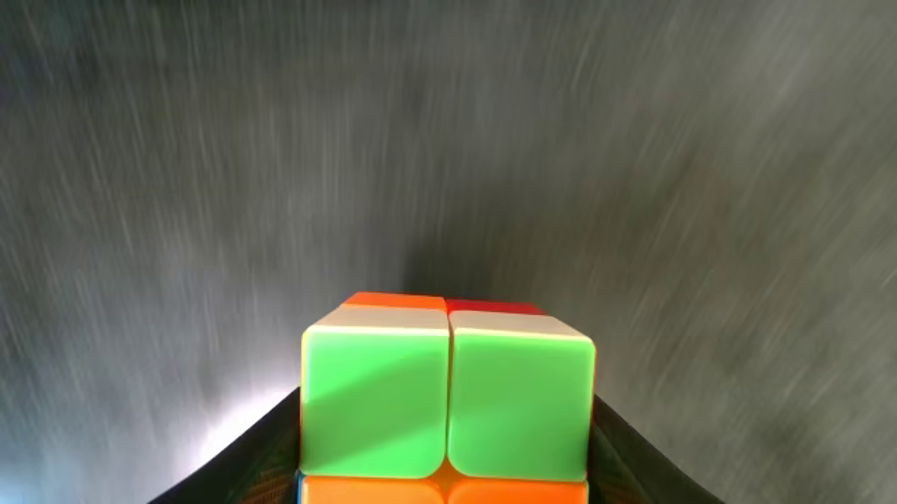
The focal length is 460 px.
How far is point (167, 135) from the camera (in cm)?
15.7
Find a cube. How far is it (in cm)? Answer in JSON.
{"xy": [522, 357], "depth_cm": 8.4}
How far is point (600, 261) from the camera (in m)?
0.158
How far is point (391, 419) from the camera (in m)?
0.083
